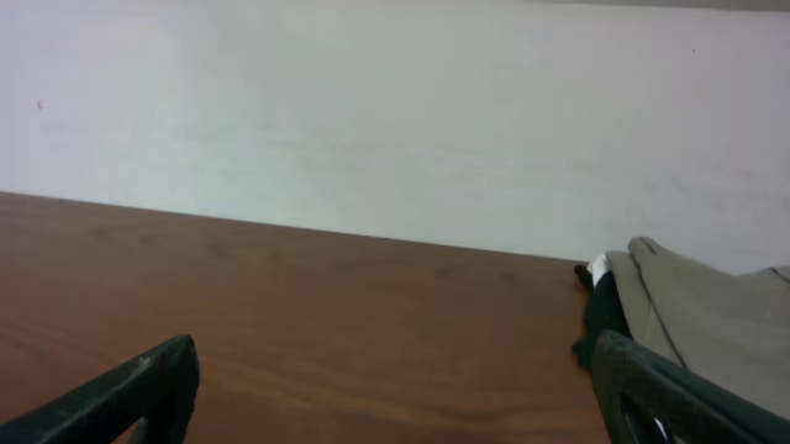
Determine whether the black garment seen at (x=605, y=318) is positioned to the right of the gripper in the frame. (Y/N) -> Y
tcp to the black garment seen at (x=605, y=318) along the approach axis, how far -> Around 11.4 inches forward.
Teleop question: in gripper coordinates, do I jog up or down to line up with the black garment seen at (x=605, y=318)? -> You'd move down.
